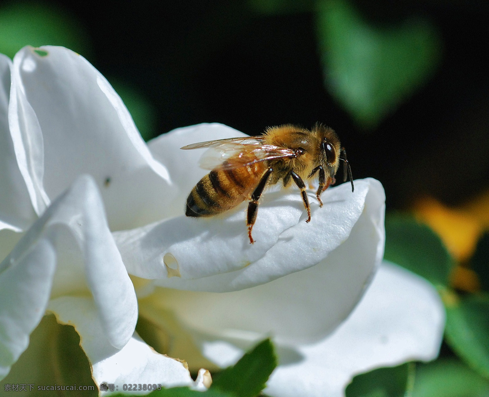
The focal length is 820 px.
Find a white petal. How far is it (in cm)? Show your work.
Position in the image: (269, 234)
Opposite edges: (126, 265), (382, 216)
Apparent size = √((382 − 126)² + (265 − 216)²) = 261 px
Physical size ≈ 1.8 cm
Distance from the camera = focal length × physical size ÷ apparent size = 820 × 1.8 ÷ 261 = 5.7 cm
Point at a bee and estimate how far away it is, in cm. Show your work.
Position in the image: (264, 168)
Opposite edges: (188, 195), (344, 148)
Apparent size = √((344 − 188)² + (195 − 148)²) = 163 px
Physical size ≈ 1.3 cm
Distance from the camera = focal length × physical size ÷ apparent size = 820 × 1.3 ÷ 163 = 6.5 cm
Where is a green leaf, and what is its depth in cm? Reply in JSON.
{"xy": [417, 249], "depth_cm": 8.7}
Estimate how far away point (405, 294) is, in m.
0.075
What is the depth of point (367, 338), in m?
0.070
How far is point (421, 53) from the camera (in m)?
0.099
